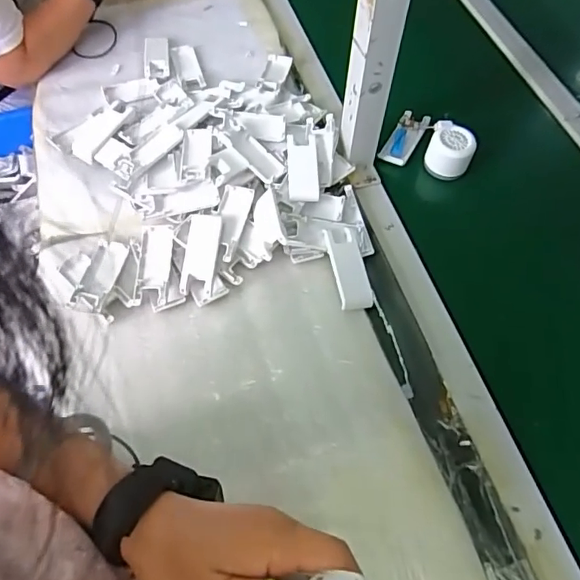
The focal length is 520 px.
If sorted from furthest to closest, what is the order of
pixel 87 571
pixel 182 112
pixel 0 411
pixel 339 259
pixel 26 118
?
1. pixel 26 118
2. pixel 182 112
3. pixel 339 259
4. pixel 0 411
5. pixel 87 571

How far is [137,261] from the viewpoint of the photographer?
0.62 meters

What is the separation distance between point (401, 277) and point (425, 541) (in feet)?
0.92

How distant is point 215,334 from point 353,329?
0.16m

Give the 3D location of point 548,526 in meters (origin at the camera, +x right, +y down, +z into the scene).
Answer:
(0.241, 0.219, 0.523)

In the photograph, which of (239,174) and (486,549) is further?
(239,174)

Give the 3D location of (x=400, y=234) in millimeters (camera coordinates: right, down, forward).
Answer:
(141, -72, 672)

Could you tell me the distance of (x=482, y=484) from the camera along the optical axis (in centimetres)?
53.6

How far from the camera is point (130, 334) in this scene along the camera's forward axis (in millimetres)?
591

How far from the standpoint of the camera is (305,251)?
628mm

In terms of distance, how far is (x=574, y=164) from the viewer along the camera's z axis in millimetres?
754

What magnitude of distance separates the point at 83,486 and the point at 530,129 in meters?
0.76

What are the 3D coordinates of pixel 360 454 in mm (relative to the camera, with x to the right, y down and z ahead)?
(69, 162, 541)

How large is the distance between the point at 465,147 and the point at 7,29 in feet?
2.20

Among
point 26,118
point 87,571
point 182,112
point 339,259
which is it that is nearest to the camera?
point 87,571

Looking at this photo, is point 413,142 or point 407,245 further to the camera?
point 413,142

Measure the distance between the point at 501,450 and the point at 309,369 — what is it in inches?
8.19

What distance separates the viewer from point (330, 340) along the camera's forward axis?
59.5cm

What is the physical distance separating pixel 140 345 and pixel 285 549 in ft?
1.16

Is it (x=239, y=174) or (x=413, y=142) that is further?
(x=413, y=142)

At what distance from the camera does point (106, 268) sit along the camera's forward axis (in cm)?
61.2

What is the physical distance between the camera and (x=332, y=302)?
61.3 cm

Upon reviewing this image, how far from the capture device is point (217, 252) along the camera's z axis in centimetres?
62.2
